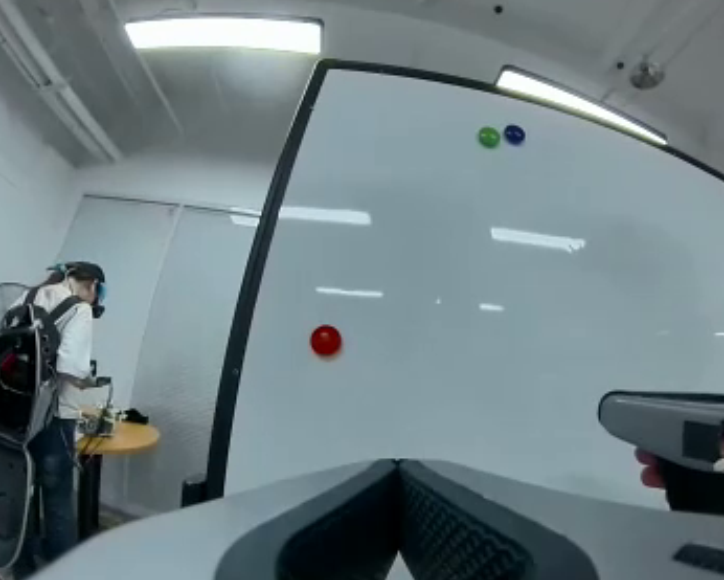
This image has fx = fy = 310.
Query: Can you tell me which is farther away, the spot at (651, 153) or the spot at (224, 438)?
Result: The spot at (651, 153), it's more distant.
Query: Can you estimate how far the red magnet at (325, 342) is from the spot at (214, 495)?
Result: Roughly 18.7 centimetres in a straight line.
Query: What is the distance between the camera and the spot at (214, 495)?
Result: It's roughly 26.2 centimetres from the lens.
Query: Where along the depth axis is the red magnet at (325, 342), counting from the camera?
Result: The depth is 30.4 centimetres.
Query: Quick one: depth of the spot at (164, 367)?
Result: The camera is 191.0 centimetres from the spot at (164, 367).
